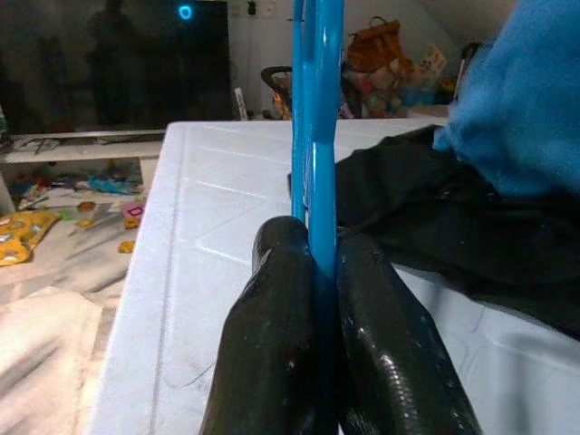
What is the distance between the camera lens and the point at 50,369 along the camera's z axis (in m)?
1.08

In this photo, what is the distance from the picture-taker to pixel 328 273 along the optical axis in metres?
0.08

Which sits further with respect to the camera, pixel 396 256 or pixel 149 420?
pixel 396 256

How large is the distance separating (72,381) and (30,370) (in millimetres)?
149

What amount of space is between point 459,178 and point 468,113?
49 mm

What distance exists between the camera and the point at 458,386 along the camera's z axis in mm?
56

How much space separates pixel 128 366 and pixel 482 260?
226 mm

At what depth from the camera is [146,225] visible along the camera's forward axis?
332 mm

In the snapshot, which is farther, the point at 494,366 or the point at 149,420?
the point at 494,366

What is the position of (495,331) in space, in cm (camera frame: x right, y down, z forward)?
(12.8, 7.1, 22.8)

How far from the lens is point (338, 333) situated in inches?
2.84

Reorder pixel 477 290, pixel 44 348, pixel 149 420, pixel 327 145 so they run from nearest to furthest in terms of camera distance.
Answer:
pixel 327 145
pixel 149 420
pixel 477 290
pixel 44 348

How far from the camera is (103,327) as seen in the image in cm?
122.9

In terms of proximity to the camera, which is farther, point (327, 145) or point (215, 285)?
point (215, 285)

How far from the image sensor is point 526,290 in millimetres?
230

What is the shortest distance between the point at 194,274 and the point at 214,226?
0.243ft

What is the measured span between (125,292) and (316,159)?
0.696ft

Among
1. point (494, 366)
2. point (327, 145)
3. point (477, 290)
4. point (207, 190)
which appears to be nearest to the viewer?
point (327, 145)

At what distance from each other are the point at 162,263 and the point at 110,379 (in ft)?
0.34

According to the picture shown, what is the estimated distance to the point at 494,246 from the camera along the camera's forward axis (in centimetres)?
24.4

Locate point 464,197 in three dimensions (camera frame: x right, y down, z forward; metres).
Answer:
(0.125, -0.015, 0.262)

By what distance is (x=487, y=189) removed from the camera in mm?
270

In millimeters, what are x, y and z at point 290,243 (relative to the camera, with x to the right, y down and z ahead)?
(0, 6, 80)
